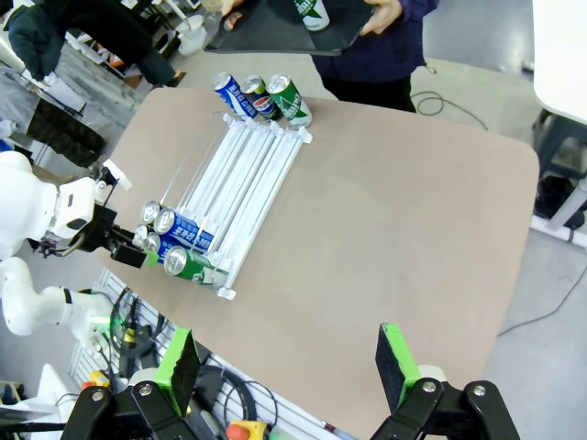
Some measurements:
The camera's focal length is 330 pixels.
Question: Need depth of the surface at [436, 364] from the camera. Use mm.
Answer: About 466mm.

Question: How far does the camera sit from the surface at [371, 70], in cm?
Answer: About 81.1cm.

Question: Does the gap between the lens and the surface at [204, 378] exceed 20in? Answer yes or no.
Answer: Yes.

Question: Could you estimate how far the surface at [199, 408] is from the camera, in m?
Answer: About 0.714m.

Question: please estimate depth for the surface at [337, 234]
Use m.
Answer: About 0.603m.

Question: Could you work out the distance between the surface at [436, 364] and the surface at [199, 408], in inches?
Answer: About 22.3in.

